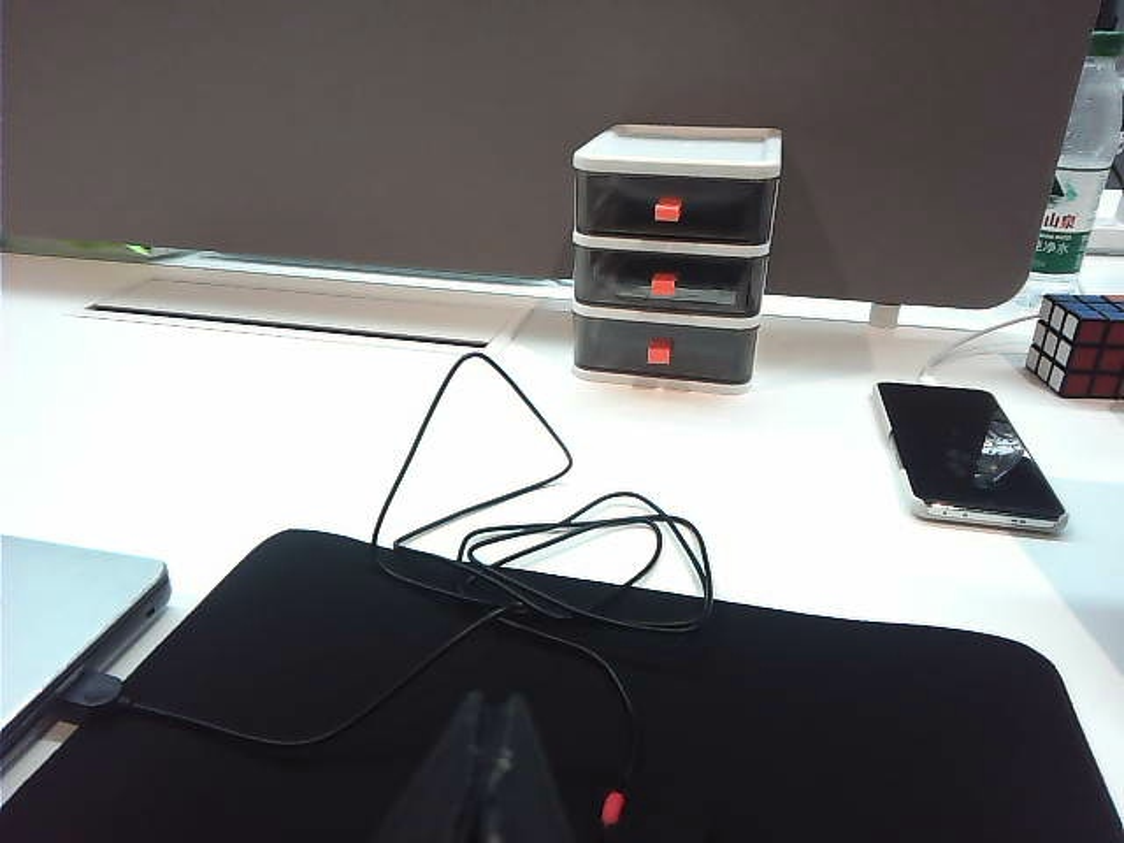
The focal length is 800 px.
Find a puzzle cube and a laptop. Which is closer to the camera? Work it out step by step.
Puzzle cube: pixel (1075, 355), depth ≈ 54.6 cm
Laptop: pixel (76, 605), depth ≈ 32.7 cm
Depths: 32.7 < 54.6
Closer to the camera: laptop
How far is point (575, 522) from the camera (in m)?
0.416
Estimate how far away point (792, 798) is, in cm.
26.6
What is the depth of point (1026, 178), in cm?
60.7
